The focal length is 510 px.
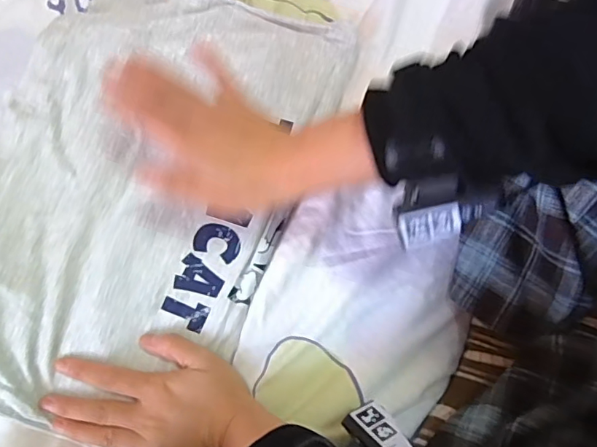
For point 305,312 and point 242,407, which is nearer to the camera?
point 242,407

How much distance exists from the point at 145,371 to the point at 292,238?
16.0cm

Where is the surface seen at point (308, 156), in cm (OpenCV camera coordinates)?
(0.6, -4.4, 33.5)

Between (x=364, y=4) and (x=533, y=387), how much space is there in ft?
1.163

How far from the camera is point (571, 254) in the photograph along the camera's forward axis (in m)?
0.364

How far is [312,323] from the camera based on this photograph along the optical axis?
0.418 m

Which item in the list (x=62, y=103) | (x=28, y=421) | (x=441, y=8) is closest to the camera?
(x=28, y=421)

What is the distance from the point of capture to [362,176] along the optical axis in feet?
1.073

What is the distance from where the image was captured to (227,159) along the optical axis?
342 mm

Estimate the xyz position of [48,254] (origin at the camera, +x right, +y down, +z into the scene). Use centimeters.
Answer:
(-19.9, 2.4, 39.7)

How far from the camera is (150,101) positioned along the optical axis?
1.168ft

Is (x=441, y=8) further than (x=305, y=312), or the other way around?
(x=441, y=8)

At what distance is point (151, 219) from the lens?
0.406 meters

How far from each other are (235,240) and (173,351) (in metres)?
0.101

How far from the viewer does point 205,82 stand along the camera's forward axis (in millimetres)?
380

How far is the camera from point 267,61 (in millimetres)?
446

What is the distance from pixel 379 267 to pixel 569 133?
19.0 cm

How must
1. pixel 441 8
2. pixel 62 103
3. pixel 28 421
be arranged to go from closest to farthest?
pixel 28 421 → pixel 62 103 → pixel 441 8

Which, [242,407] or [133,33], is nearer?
[242,407]

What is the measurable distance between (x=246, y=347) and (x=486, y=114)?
25.8cm

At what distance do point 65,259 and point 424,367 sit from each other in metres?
0.299

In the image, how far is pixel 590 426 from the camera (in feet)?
1.124

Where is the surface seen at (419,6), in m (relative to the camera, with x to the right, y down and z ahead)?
(0.111, -0.200, 0.480)
